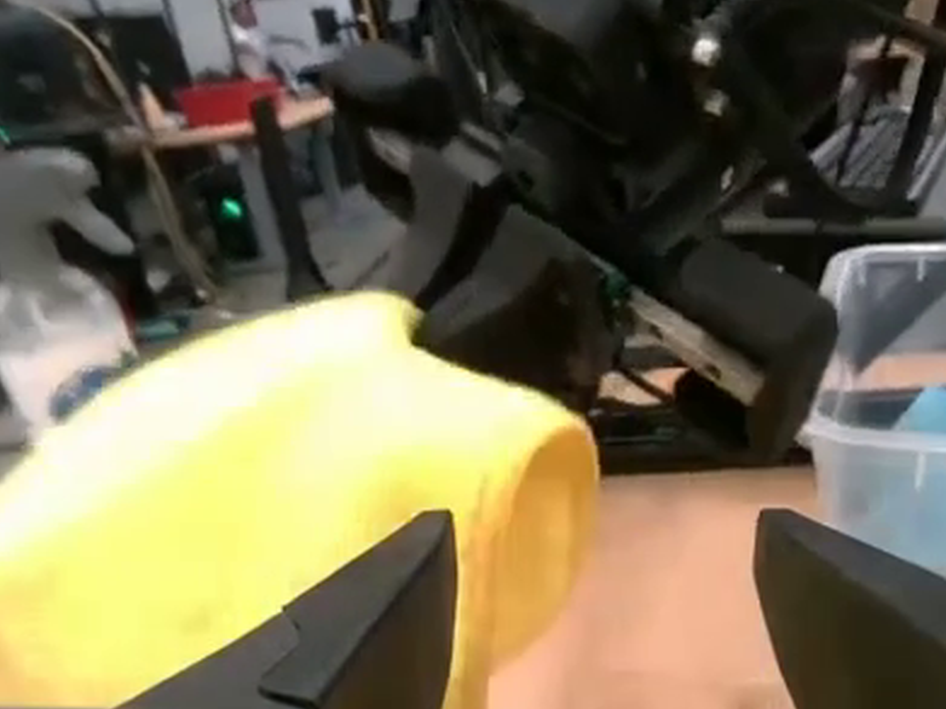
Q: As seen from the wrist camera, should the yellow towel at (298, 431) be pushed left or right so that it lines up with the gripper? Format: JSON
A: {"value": "right"}
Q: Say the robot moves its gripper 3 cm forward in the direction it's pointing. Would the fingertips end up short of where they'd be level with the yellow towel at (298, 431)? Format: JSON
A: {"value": true}
